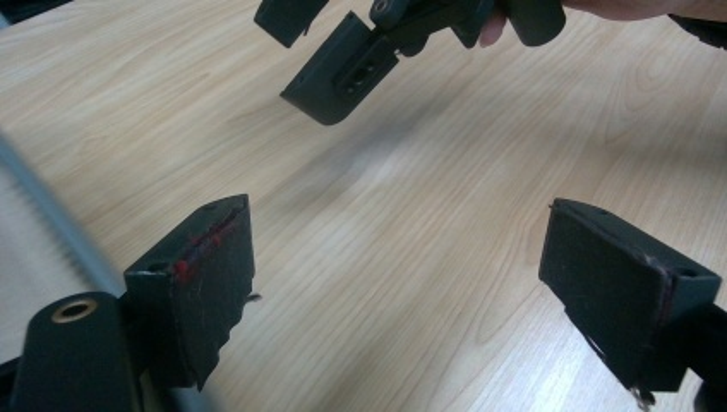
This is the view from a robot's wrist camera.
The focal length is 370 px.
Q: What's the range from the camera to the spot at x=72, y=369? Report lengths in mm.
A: approximately 50 mm
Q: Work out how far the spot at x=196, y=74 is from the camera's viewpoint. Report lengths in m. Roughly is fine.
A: approximately 0.31 m
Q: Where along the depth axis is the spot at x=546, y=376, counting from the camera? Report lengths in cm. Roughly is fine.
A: approximately 19 cm
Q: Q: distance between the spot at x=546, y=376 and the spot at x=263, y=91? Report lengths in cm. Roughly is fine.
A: approximately 27 cm
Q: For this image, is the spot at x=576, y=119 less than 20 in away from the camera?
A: yes
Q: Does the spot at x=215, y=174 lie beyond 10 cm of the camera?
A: yes
